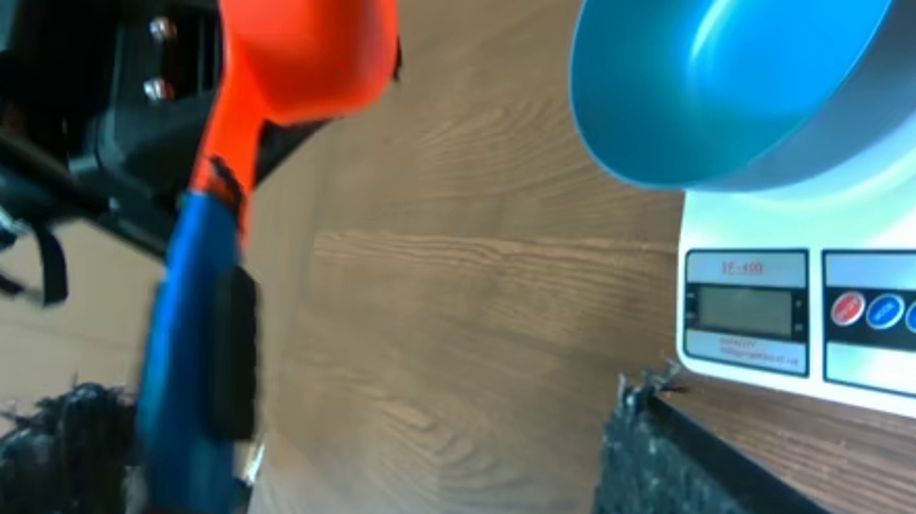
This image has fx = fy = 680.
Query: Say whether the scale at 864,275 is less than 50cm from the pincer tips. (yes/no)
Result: yes
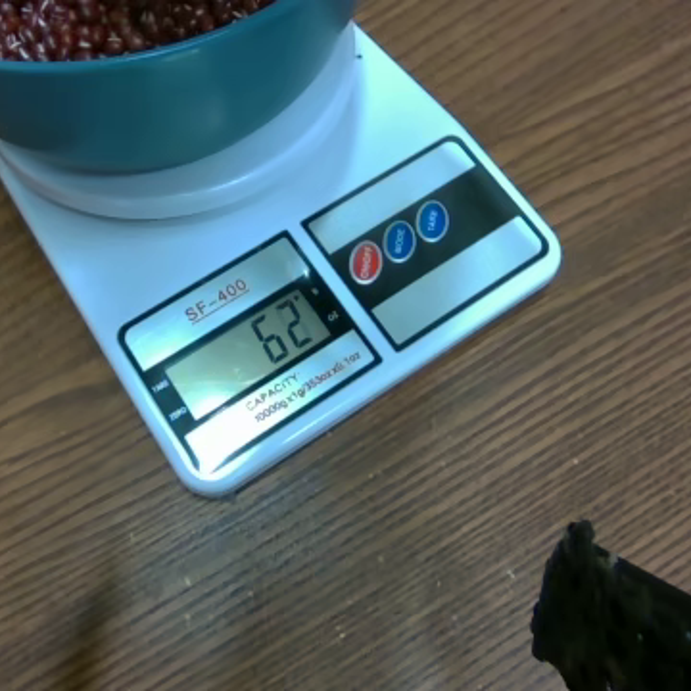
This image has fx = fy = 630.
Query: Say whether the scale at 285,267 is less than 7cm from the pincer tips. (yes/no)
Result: no
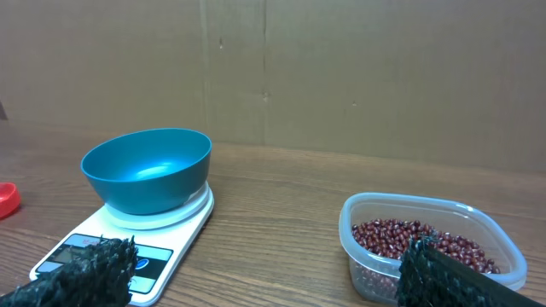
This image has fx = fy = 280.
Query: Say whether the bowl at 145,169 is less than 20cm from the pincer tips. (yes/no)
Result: no
